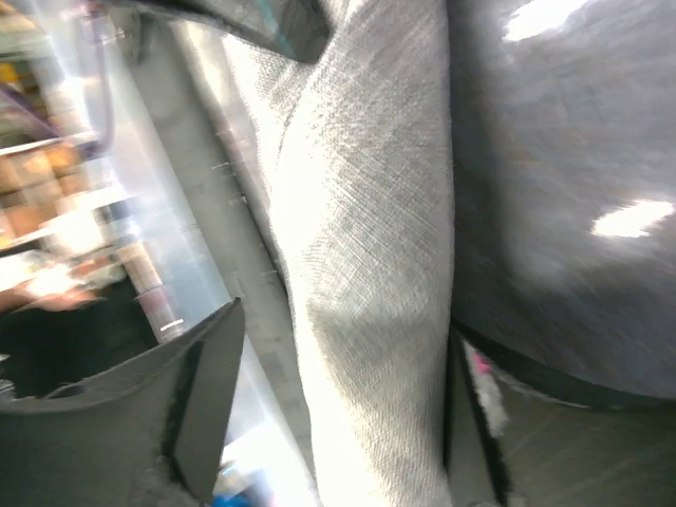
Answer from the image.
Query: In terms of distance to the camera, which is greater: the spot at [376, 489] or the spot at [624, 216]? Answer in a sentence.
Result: Between the spot at [376, 489] and the spot at [624, 216], the one lying at greater depth is the spot at [376, 489].
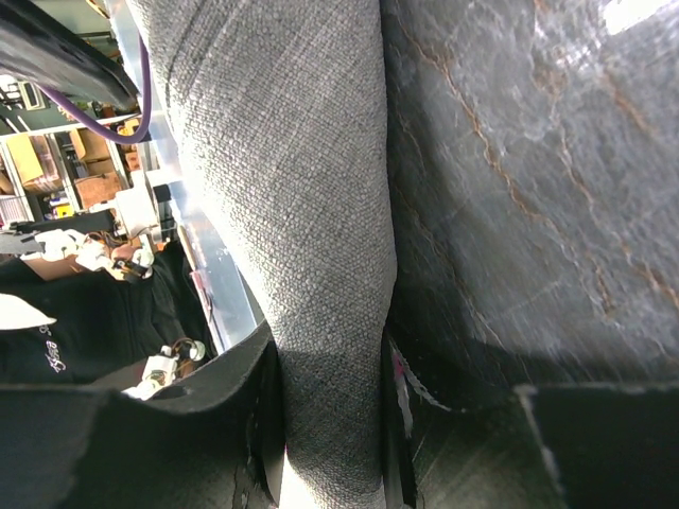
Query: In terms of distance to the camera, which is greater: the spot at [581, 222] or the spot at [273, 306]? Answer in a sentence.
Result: Between the spot at [581, 222] and the spot at [273, 306], the one lying at greater depth is the spot at [273, 306].
